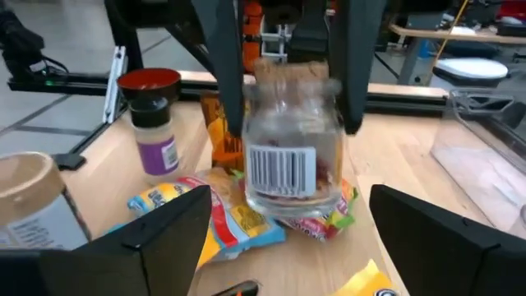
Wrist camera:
in-hand camera vertical offset from the gripper axis to the jar at (x=292, y=130) = up by 30 mm
fingertip distance (the small spice bottle at (x=149, y=109)) = 241 mm
fingertip-to-barcode label at (x=280, y=173) lateral offset = left by 5 mm
